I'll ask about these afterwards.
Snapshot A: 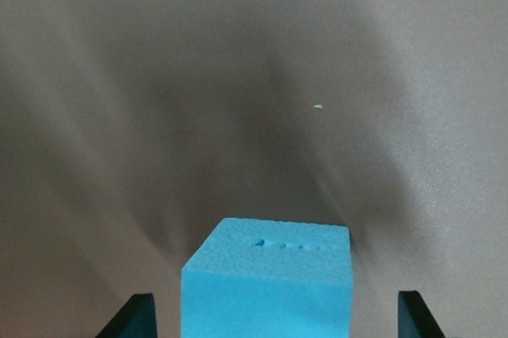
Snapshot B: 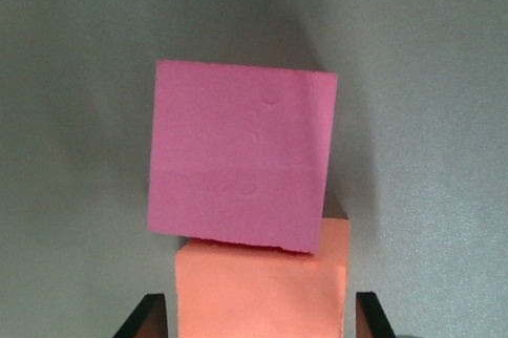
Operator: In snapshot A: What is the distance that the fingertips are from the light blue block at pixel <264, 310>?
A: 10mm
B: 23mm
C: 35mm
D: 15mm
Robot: C: 35mm
